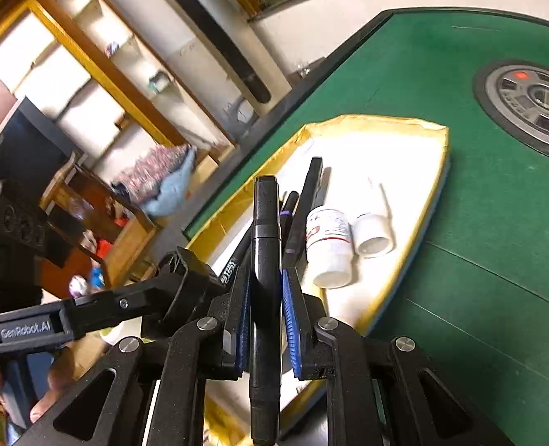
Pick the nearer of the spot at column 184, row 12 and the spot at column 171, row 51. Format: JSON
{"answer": "spot at column 184, row 12"}
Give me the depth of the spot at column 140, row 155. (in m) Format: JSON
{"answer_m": 1.48}
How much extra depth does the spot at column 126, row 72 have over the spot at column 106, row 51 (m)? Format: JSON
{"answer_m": 0.18}
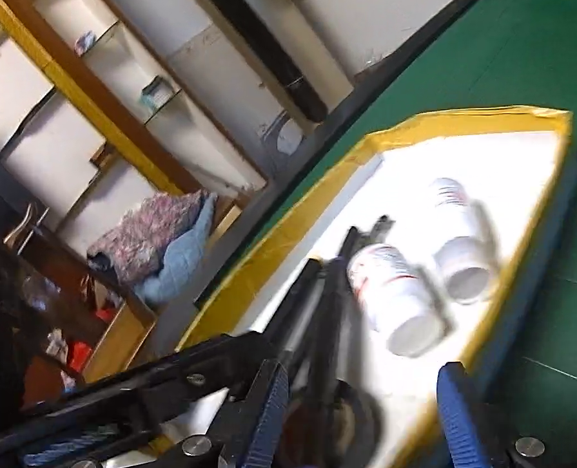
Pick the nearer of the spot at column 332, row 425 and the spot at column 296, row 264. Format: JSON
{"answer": "spot at column 332, row 425"}
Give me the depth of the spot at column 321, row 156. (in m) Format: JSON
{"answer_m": 0.42}
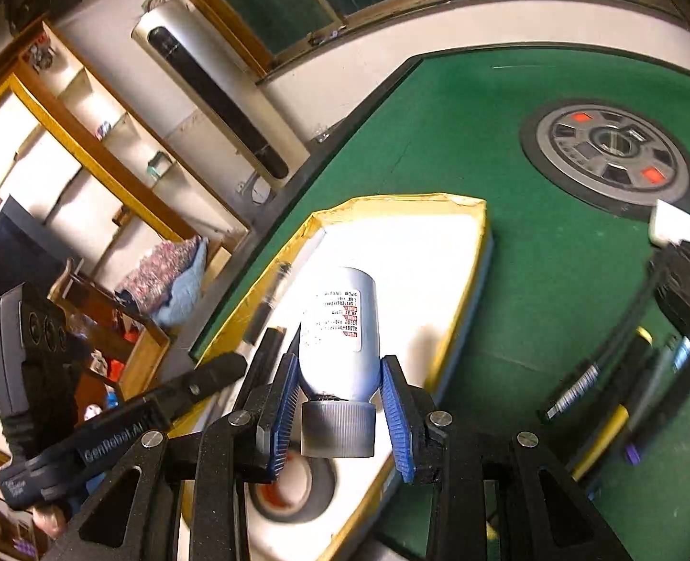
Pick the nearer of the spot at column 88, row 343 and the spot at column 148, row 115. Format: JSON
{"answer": "spot at column 88, row 343"}
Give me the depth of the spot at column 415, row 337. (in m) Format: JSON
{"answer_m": 0.19}
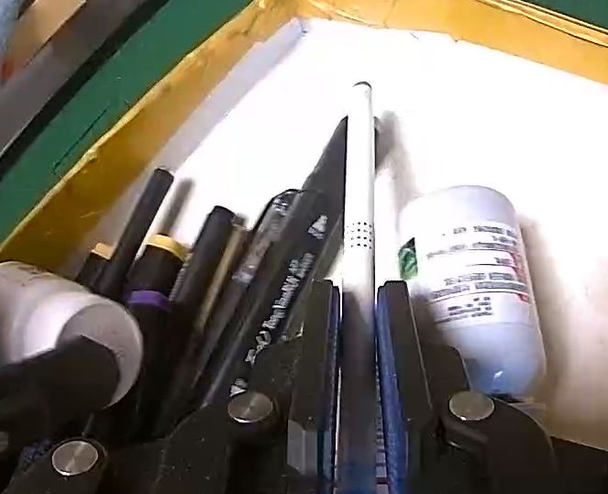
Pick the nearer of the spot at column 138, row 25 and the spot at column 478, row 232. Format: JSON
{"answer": "spot at column 478, row 232"}
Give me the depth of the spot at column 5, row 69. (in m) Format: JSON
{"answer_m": 1.23}
